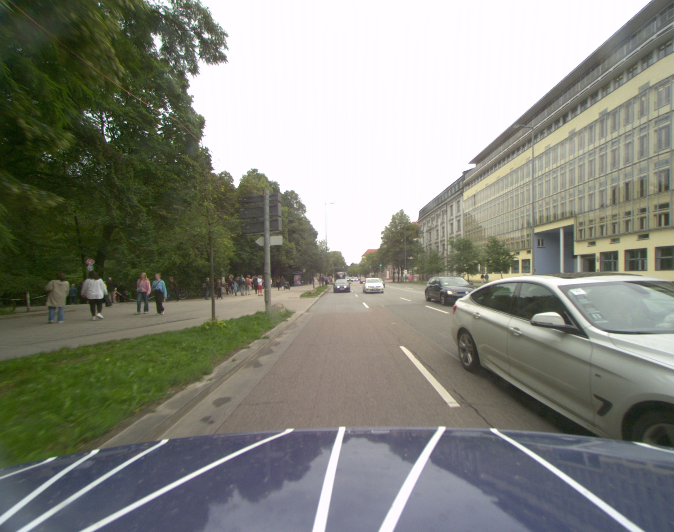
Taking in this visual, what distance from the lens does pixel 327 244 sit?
40.5 m

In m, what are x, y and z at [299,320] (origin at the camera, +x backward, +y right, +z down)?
(-11.61, -1.48, 2.18)

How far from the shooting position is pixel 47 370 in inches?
191

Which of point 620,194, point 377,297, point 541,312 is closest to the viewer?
point 541,312

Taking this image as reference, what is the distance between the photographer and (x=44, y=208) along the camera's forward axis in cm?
376

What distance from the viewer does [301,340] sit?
7886 millimetres

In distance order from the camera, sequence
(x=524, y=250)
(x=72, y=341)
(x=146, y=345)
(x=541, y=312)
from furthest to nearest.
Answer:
(x=524, y=250), (x=72, y=341), (x=146, y=345), (x=541, y=312)

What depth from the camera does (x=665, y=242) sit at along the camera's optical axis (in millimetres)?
22872

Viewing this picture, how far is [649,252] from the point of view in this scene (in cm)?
2394

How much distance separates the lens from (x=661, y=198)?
76.4 feet

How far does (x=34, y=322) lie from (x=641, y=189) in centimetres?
4000

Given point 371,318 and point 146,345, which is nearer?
point 146,345

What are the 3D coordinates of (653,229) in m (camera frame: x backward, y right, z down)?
(-23.51, 25.57, -2.87)

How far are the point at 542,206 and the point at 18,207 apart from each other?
150ft

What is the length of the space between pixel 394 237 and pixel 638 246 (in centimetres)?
5557

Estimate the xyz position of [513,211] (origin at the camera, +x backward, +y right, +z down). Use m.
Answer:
(-43.45, 26.05, -7.99)

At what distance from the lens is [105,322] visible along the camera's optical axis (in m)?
10.8

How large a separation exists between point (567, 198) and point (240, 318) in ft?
123

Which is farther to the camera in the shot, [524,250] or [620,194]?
[524,250]

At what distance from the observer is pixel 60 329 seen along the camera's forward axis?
9.31m

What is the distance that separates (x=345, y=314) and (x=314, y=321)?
2.27 m

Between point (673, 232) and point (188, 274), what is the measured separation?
37.9m

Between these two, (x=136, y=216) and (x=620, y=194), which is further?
(x=620, y=194)
